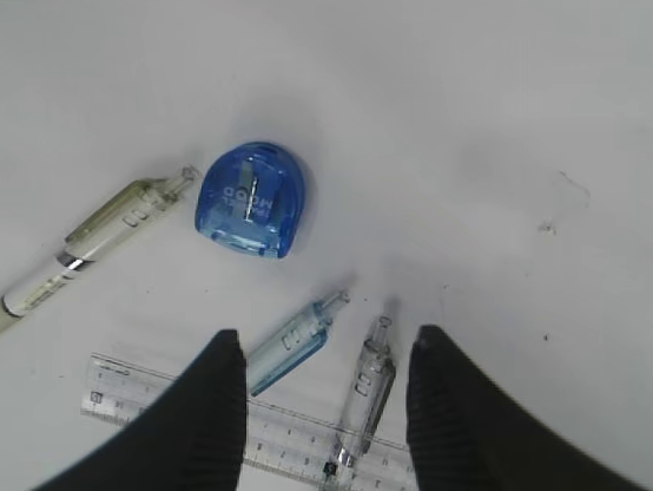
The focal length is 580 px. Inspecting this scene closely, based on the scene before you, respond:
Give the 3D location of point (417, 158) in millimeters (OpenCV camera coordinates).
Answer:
(34, -32, 211)

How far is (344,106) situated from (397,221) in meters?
0.05

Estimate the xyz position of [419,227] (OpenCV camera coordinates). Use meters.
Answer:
(0.035, -0.007, 0.219)

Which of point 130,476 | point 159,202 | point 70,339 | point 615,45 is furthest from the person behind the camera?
point 70,339

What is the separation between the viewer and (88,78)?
0.711 ft

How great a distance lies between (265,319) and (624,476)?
158 millimetres

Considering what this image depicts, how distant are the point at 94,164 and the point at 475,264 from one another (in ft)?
0.50

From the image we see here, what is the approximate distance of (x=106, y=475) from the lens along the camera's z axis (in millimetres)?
71

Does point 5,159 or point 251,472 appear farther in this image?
point 251,472

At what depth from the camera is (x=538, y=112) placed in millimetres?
202

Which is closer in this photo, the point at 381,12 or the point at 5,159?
the point at 381,12

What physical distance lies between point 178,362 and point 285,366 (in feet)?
0.16

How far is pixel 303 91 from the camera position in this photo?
0.686 feet

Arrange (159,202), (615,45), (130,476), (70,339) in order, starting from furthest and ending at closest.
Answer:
(70,339) → (159,202) → (615,45) → (130,476)

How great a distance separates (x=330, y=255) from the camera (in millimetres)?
226

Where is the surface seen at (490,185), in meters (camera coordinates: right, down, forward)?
(0.060, -0.022, 0.211)

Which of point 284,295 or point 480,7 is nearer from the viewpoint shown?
point 480,7

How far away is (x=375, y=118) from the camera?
0.685 ft

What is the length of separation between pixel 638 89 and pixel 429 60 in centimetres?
7.1

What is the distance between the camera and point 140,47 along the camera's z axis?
8.33 inches

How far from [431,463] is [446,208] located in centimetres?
12.8

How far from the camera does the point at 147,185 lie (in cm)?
22.0

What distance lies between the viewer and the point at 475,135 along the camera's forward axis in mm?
206
